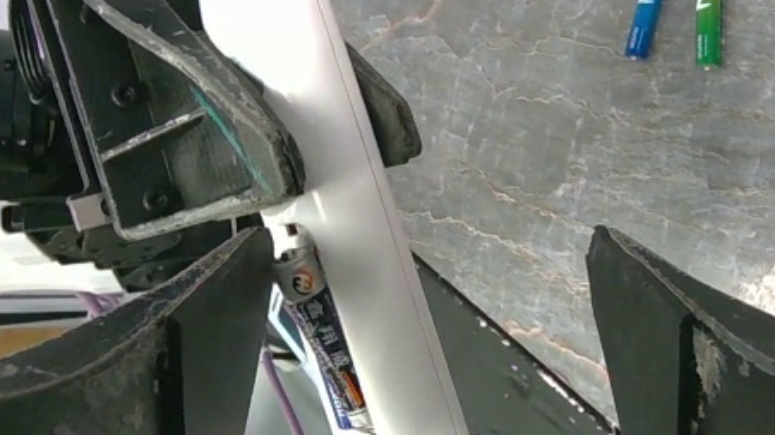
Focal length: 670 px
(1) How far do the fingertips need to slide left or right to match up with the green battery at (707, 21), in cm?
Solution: right: 12.3 cm
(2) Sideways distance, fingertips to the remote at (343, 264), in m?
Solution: left: 0.018 m
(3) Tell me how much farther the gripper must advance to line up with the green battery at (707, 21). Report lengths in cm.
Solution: 15.4 cm
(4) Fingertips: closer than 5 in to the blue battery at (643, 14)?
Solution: no
